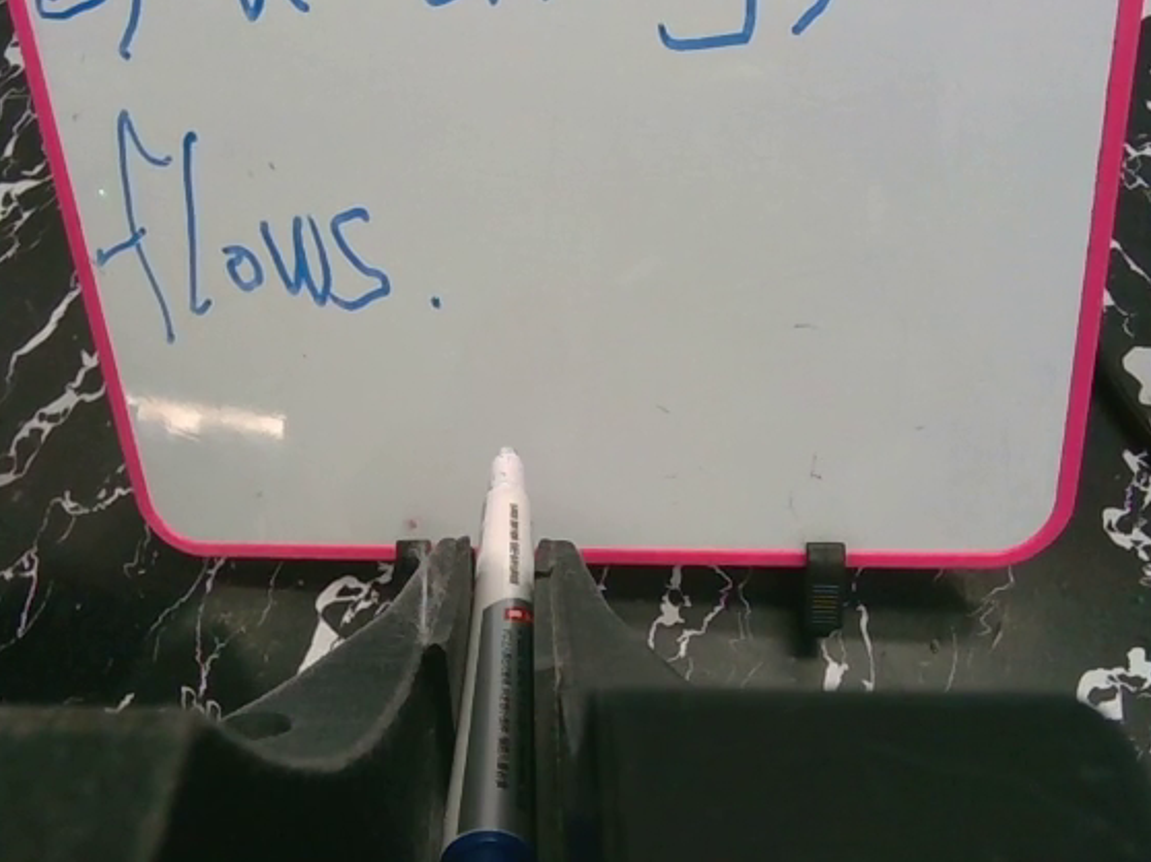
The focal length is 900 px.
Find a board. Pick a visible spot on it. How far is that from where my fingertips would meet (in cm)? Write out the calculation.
Where the fingertips would meet: at (504, 560), depth ≈ 14.9 cm
Board: at (708, 322), depth ≈ 29.4 cm
Forward = object depth - fingertip depth = 29.4 - 14.9 = 14.5 cm
Right of the fingertips ≈ 5.9 cm
Down from the fingertips ≈ -6.1 cm
Straight-line distance = sqrt(forward^2 + right^2 + down^2) = sqrt(14.5^2 + 5.9^2 + (-6.1)^2) = 16.8 cm
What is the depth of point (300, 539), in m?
0.353
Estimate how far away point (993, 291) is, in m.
0.275
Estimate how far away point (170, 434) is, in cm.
34.7
